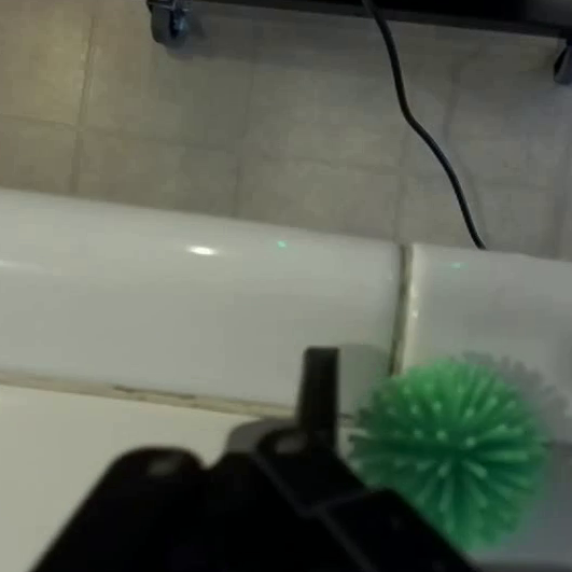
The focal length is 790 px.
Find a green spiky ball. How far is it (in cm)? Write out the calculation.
Position in the image: (452, 454)
Endpoints: (376, 386), (533, 499)
Size in pixels = sqrt((533 - 376)^2 + (499 - 386)^2) = 193 px
Actual size ≈ 3.7 cm
Depth = focal length * actual size / size in pixels = 790 * 3.7 / 193 = 15.1 cm
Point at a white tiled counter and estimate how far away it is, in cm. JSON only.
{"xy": [11, 485], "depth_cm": 17.7}
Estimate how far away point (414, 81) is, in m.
1.062
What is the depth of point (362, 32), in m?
1.066
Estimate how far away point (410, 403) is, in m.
0.153
